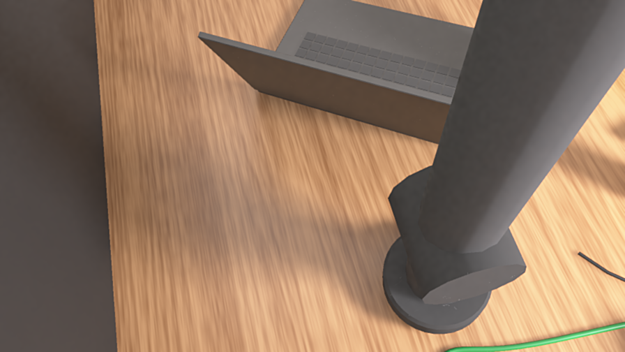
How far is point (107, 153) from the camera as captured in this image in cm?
80.4

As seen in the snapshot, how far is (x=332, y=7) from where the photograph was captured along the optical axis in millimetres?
887

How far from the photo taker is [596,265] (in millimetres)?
644

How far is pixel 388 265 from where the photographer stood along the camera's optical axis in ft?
2.098

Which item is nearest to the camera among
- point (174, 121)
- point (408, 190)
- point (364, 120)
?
point (408, 190)

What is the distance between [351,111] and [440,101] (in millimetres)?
210

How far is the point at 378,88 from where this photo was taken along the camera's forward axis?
0.574m

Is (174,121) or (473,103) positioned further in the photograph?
(174,121)

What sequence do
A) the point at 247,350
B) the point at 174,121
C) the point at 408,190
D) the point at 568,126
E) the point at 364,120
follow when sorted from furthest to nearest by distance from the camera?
1. the point at 174,121
2. the point at 364,120
3. the point at 247,350
4. the point at 408,190
5. the point at 568,126

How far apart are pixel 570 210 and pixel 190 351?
533 mm

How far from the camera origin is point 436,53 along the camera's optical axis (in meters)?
0.817

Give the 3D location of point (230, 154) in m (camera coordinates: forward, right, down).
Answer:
(0.780, -0.125, -0.033)

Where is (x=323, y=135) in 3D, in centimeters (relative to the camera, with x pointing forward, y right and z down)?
(78.0, 1.7, -6.1)

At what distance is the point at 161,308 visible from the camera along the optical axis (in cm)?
67.8

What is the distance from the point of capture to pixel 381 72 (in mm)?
809

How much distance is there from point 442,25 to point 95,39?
24.03 inches

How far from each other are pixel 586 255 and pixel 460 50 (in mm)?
362

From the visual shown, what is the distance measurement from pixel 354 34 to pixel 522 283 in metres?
0.469

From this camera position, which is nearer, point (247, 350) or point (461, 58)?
point (247, 350)

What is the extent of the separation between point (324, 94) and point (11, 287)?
42.6 cm

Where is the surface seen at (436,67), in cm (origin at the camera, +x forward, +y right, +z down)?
(80.3, 19.5, -17.1)

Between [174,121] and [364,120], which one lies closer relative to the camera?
[364,120]

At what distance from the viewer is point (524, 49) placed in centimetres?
23.7
